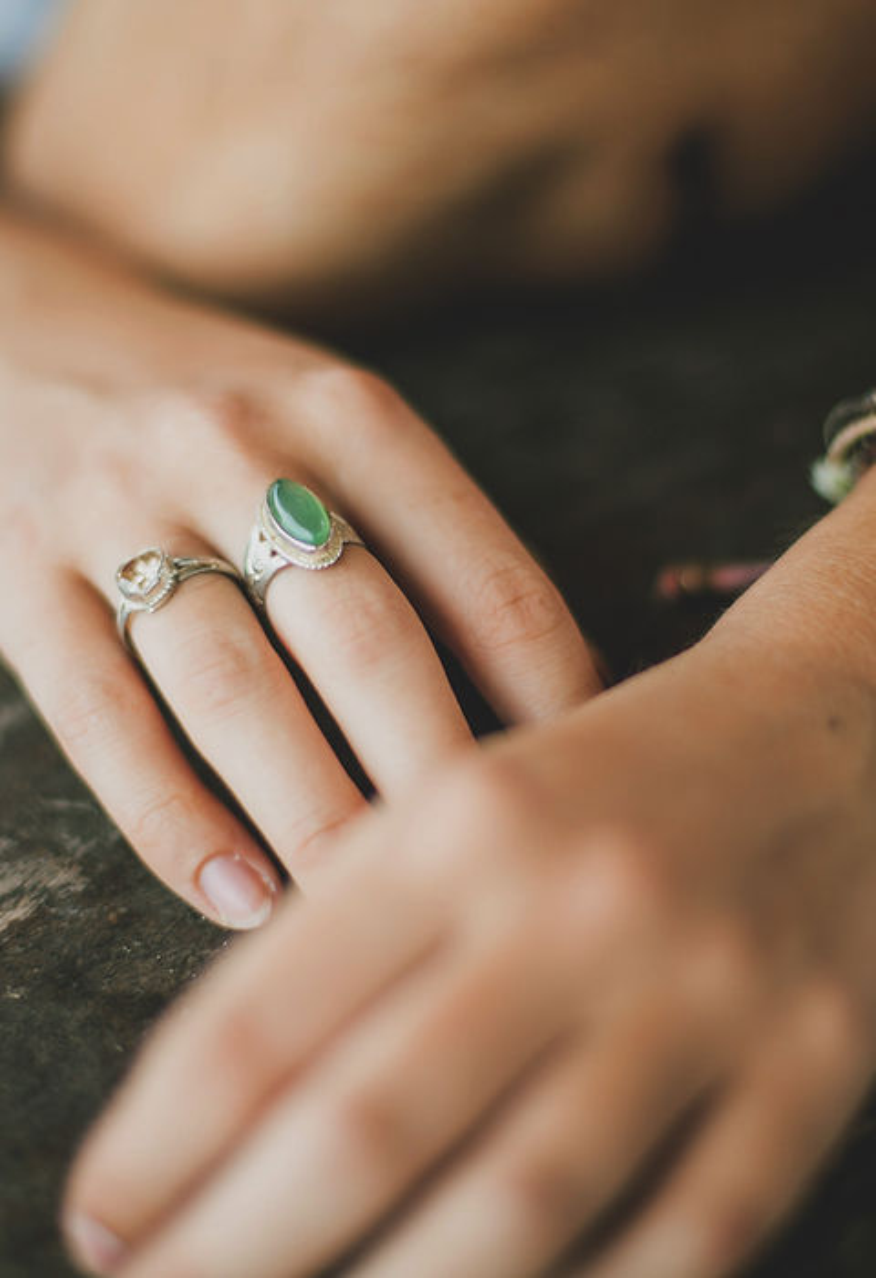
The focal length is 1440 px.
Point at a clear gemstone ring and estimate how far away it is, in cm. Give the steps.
Pixel: (157, 583)
Endpoints: (119, 603), (223, 559)
Apparent size = √((223 - 119)² + (603 - 559)²) = 113 px
Physical size ≈ 1.9 cm
Depth = focal length × physical size / apparent size = 1440 × 1.9 / 113 = 24.2 cm
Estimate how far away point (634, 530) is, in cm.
30.2
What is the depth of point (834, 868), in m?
0.191
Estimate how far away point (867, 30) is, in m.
0.319
